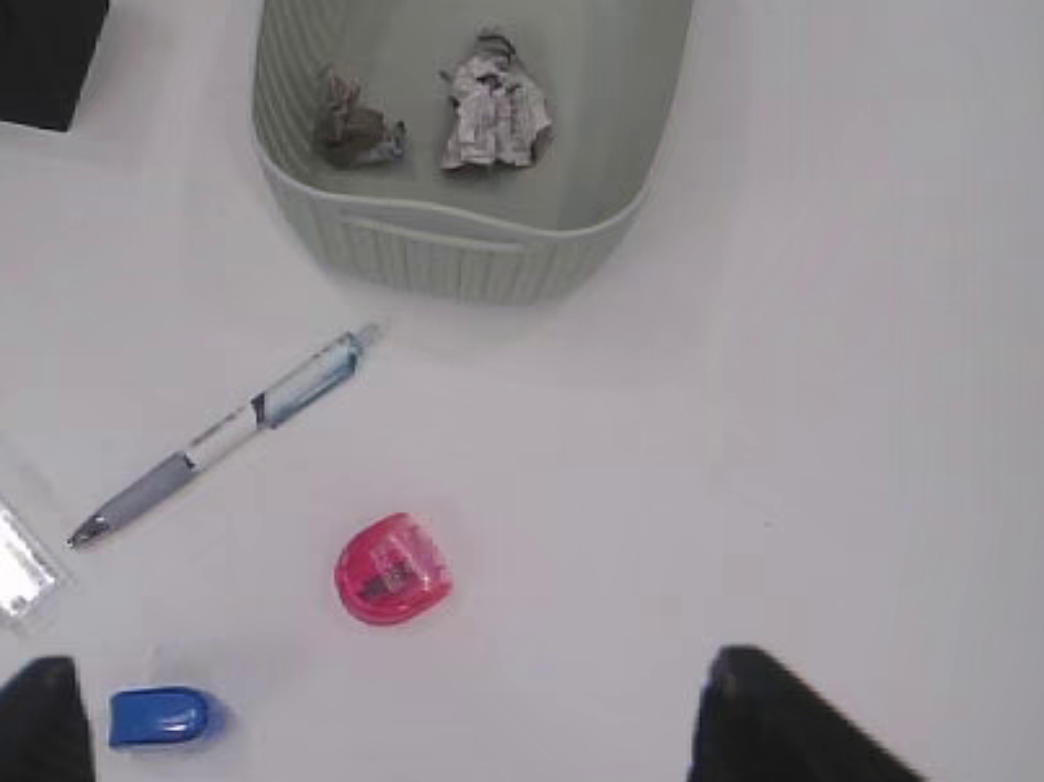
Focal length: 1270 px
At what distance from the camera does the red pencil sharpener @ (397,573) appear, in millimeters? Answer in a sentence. From the viewpoint of this photo, the red pencil sharpener @ (397,573) is 480 millimeters away.
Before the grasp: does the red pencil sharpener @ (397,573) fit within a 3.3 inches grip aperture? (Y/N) Y
